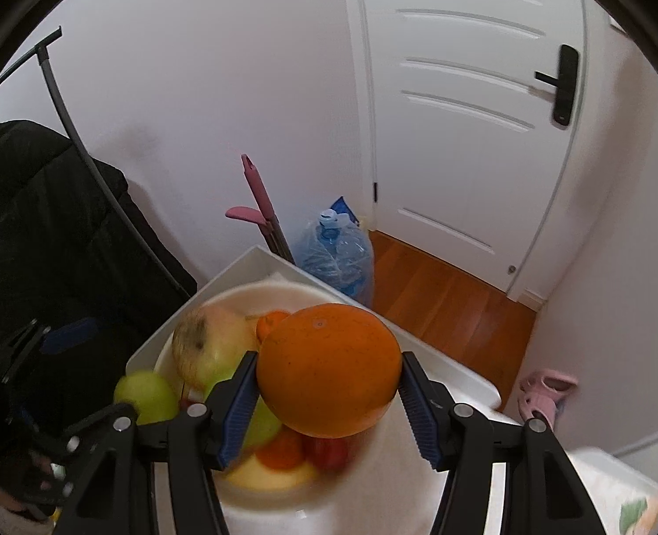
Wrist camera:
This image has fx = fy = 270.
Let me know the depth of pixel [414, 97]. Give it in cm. 79.5 cm
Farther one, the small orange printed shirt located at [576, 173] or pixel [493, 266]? small orange printed shirt not found
